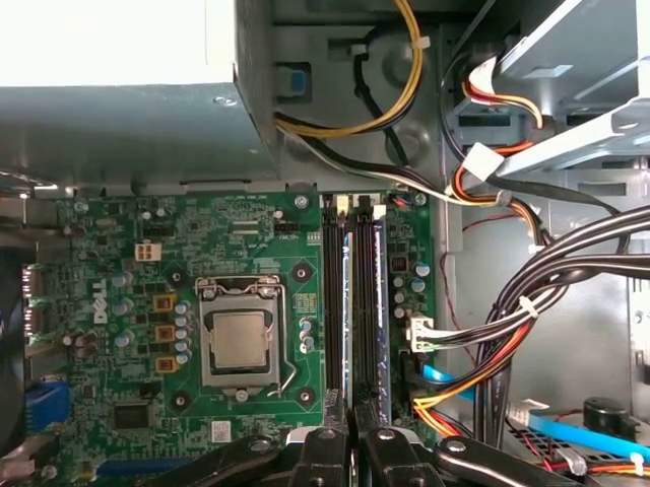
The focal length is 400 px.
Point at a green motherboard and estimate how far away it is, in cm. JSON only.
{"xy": [175, 303], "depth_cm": 24.2}
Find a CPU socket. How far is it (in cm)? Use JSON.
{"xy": [242, 308], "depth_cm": 24.1}
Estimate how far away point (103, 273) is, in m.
0.242
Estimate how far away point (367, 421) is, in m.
0.115
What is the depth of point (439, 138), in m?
0.259
